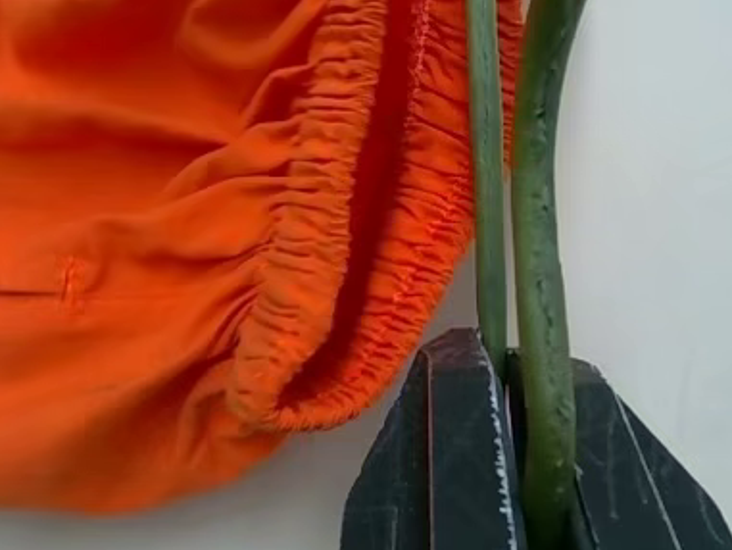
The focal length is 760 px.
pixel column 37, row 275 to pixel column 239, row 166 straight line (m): 0.044
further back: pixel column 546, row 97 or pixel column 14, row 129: pixel column 14, row 129
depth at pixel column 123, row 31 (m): 0.162
